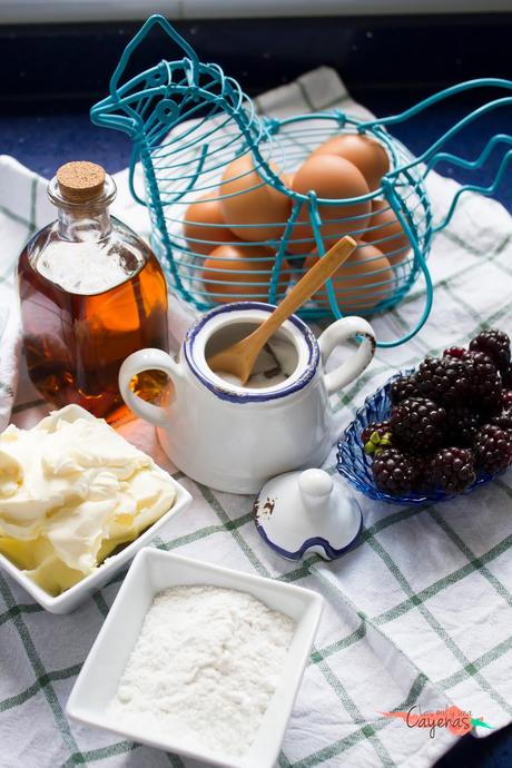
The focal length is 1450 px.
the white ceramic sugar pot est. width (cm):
12.7
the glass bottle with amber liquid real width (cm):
7.7
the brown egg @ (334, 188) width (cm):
4.6
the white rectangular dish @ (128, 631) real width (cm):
10.7
